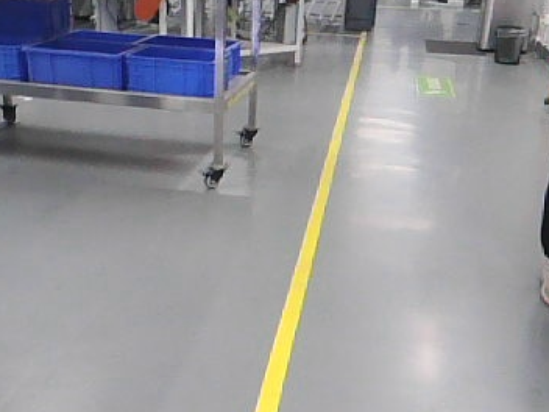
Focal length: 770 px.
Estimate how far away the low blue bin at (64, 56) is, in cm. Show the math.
True span ≈ 46.1 cm
Edge pixels: (26, 53), (124, 63)
Span in the image = √((124 − 26)² + (63 − 53)²) = 99 px
Distance = focal length × true span ÷ span in the image = 770 × 46.1 ÷ 99 = 358.6 cm
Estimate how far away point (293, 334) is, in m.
2.301
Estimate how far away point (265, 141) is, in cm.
421.8
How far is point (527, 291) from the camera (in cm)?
264.2
